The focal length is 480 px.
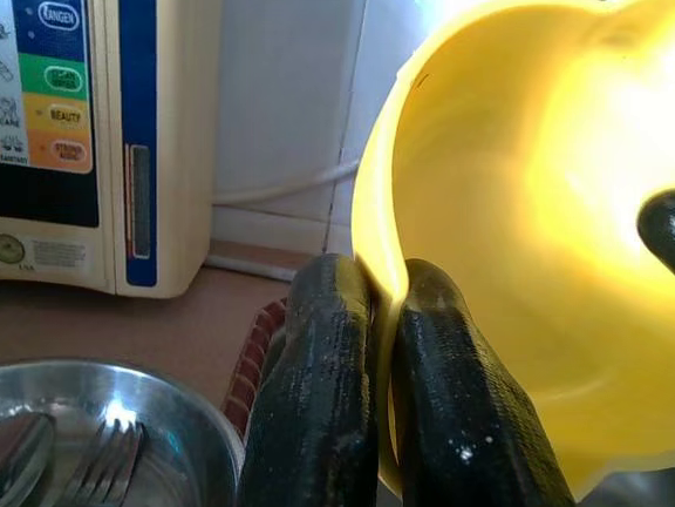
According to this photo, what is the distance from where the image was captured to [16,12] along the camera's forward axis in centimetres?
24.2

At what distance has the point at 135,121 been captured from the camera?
10.46 inches

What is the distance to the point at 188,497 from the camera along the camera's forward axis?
19.4cm

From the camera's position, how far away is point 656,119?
151 mm

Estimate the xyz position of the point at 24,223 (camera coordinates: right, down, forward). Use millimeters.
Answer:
(-187, -18, 282)

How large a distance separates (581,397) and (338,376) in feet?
0.378

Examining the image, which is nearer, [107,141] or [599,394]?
[599,394]

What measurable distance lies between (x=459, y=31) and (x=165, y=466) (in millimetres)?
204

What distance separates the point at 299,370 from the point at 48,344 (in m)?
0.279

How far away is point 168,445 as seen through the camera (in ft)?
0.696

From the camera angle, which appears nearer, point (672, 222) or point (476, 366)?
point (476, 366)

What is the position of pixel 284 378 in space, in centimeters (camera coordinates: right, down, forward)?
(-0.7, 1.7, 6.3)

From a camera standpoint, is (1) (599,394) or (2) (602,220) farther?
(2) (602,220)

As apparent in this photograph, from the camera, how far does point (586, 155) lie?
16.3cm

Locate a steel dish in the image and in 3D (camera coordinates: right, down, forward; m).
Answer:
[166, 472], at (-0.075, 0.096, 0.205)

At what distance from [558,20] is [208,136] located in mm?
270

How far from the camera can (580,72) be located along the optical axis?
0.150 metres

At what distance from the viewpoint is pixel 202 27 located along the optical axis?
0.288m
